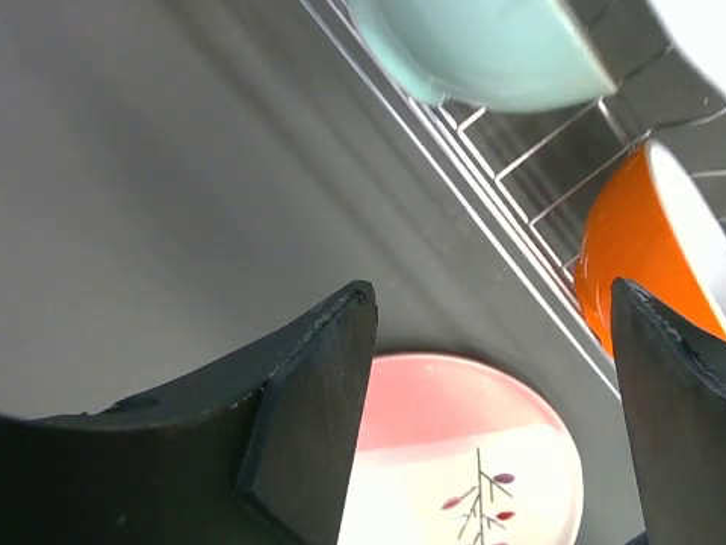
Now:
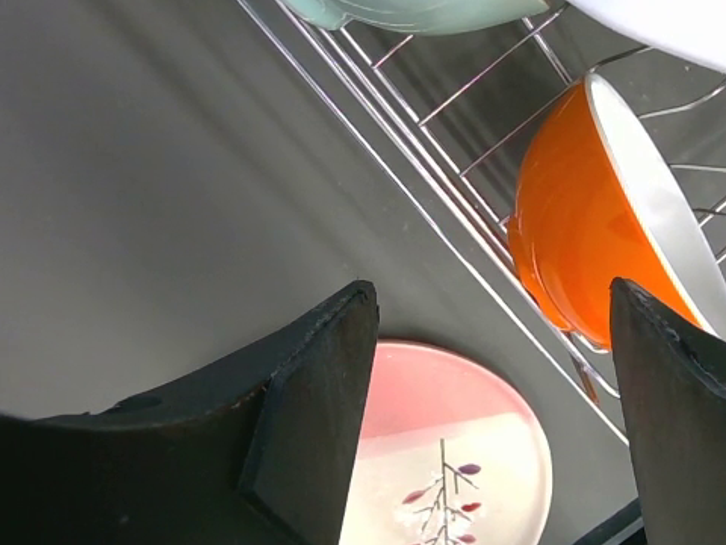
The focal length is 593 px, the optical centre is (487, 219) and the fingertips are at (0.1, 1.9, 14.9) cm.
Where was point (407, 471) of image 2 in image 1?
[445, 478]
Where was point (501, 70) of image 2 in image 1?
[568, 135]
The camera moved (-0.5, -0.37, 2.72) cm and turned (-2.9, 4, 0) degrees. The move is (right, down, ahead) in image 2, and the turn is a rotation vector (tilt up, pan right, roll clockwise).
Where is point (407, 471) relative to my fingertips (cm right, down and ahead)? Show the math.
Match in image 1: (445, 478)
Lens distortion: small
With the camera's turn undone = (445, 478) rotated by (2.9, -4, 0) degrees = (404, 445)
Shift in y = 445 − 471 = -26 px
Pixels from centre = 445 − 219 = 226 px
Depth = (focal length × move down − pixels from centre × move ahead) / shift = (593 × (-0.37) − 226 × 2.72) / (-26) = (-219.41 − 614.72) / (-26) = -834.13 / (-26) = 32.1 cm
Right of the camera ≈ -4.3 cm
Down from the camera ≈ 13.8 cm
From the fingertips = (right, down, depth) − fingertips = (-4.3, 13.8, 32.1) − (0.1, 1.9, 14.9) = (-4.4, 11.9, 17.2) cm
If I closed now, would that point be between the fingertips? no
